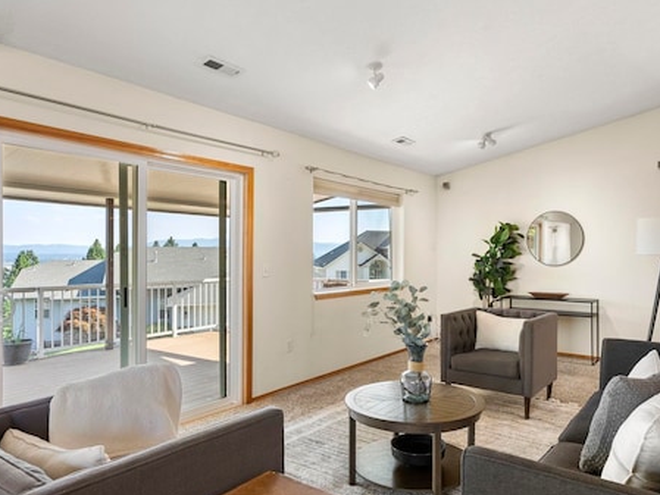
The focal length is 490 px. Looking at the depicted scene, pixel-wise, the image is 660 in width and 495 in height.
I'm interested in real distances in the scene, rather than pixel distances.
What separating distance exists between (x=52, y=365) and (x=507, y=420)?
3013mm

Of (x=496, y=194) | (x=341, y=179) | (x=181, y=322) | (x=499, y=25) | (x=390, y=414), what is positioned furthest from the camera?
(x=496, y=194)

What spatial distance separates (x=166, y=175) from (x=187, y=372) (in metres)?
1.55

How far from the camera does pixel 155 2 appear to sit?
2.45 m

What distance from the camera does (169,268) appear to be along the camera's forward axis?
146 inches

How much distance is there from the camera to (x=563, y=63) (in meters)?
3.50

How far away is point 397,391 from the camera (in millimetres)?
2826

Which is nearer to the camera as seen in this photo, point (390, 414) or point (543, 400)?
point (390, 414)

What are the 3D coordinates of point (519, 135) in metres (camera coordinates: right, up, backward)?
(2.09, 1.23, -5.19)

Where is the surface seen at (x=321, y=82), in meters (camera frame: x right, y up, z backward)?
(-0.05, 1.17, -3.49)

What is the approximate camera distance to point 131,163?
3408mm

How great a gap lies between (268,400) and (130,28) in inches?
112

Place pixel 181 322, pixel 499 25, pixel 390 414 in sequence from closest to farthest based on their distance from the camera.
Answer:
pixel 390 414
pixel 499 25
pixel 181 322

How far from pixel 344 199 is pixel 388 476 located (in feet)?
10.9

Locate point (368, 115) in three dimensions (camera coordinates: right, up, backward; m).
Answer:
(0.34, 1.14, -4.18)

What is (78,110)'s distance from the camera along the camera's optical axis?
3.04 m

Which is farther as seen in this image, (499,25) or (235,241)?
(235,241)

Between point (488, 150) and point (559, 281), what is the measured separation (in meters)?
1.76

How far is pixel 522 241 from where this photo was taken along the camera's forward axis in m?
5.80

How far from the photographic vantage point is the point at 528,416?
11.2 feet

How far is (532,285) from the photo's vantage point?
225 inches

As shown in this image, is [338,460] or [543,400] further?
[543,400]

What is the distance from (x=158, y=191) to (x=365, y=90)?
168 centimetres
